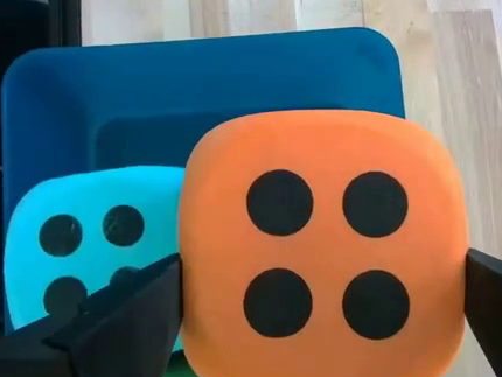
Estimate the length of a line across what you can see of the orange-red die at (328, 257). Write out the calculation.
Real size ≈ 7.2 cm
Edge pixels: (182, 257), (464, 257)
Size in pixels = 464 - 182 = 282 px
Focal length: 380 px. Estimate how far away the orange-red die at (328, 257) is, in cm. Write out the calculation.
Depth = focal length * real size / size in pixels = 380 * 7.2 / 282 = 9.7 cm
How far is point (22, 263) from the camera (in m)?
0.149
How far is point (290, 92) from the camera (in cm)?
23.5
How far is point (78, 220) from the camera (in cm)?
15.2
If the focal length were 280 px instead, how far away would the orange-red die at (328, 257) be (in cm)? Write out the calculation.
Depth = focal length * real size / size in pixels = 280 * 7.2 / 282 = 7.1 cm
